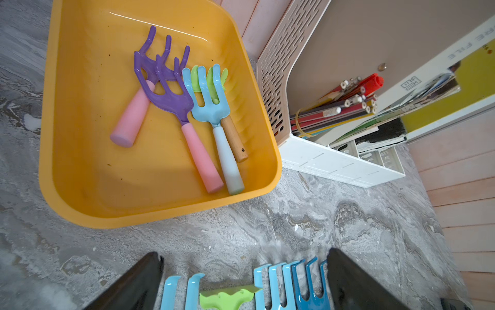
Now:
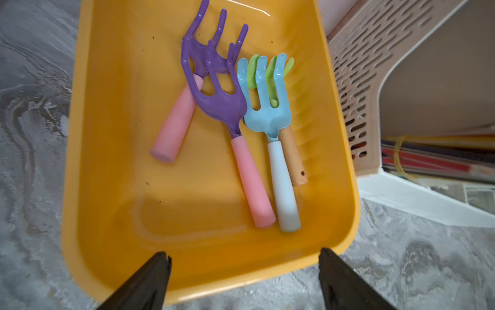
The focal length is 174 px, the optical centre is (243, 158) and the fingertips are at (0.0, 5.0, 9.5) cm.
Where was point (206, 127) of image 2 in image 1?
[159, 119]
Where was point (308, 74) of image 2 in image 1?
[239, 80]
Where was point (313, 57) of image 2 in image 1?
[240, 69]
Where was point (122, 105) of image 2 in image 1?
[84, 103]
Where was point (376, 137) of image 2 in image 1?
[287, 115]
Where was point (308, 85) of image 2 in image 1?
[240, 88]
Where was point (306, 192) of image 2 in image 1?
[248, 166]
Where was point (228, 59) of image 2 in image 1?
[174, 70]
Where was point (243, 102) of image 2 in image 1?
[190, 100]
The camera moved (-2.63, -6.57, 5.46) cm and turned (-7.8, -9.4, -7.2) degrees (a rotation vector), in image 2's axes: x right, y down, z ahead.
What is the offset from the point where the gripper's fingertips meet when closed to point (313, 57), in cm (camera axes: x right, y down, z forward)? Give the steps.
Same point in image 1: (240, 69)
Lens distortion: small
With the camera's turn undone = (240, 69) rotated by (7.8, 9.4, 7.2) degrees = (284, 37)
Parallax in x = 284 − 313 = -29 px
Pixels from centre = 284 − 243 = 41 px
Depth = (focal length × move right − pixels from centre × move ahead) ÷ parallax = (174 × (-2.63) − 41 × 5.46) ÷ (-29) = (-457.62 − 223.86) ÷ (-29) = -681.48 ÷ (-29) = 23.5 cm
Right of the camera ≈ 9.5 cm
Down from the camera ≈ -12.8 cm
Offset = (right, down, depth) − fingertips = (9.5, -12.8, 23.5) − (0.0, 5.0, 9.5) = (9.5, -17.8, 14.0) cm
Is that point where the fingertips would close? no
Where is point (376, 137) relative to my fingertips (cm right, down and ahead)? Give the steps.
Same point in image 1: (287, 115)
Lens distortion: small
With the camera's turn undone = (287, 115) rotated by (7.8, 9.4, 7.2) degrees = (329, 94)
Parallax in x = 329 − 376 = -47 px
Pixels from centre = 329 − 243 = 86 px
Depth = (focal length × move right − pixels from centre × move ahead) ÷ parallax = (174 × (-2.63) − 86 × 5.46) ÷ (-47) = (-457.62 − 469.56) ÷ (-47) = -927.18 ÷ (-47) = 19.7 cm
Right of the camera ≈ 15.2 cm
Down from the camera ≈ -2.2 cm
Offset = (right, down, depth) − fingertips = (15.2, -2.2, 19.7) − (0.0, 5.0, 9.5) = (15.2, -7.2, 10.2) cm
Is that point where the fingertips would close? no
